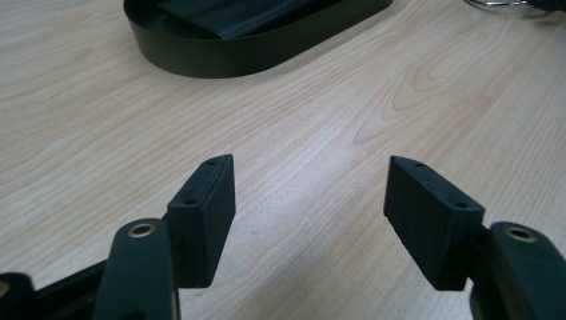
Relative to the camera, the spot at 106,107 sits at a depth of 19.5 cm.
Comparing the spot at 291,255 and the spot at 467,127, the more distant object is the spot at 467,127.
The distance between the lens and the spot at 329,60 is 23.7 cm.
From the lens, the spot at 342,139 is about 18.1 cm away.
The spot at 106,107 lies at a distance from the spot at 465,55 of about 28.5 cm.
